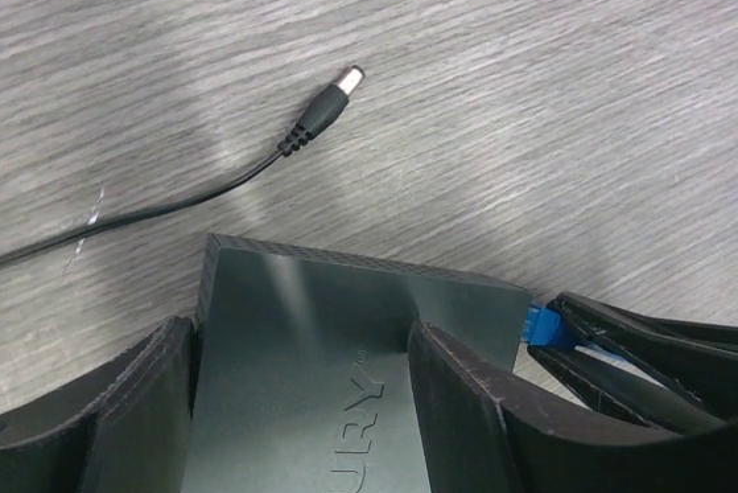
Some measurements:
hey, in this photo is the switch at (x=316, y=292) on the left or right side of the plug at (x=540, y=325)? Left
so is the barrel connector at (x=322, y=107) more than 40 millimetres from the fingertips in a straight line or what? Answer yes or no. Yes
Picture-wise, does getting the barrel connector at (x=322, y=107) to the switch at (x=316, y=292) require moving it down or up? Down
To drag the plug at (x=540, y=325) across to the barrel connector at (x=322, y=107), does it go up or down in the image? Up
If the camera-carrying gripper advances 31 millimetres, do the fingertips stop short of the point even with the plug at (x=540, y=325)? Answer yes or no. No
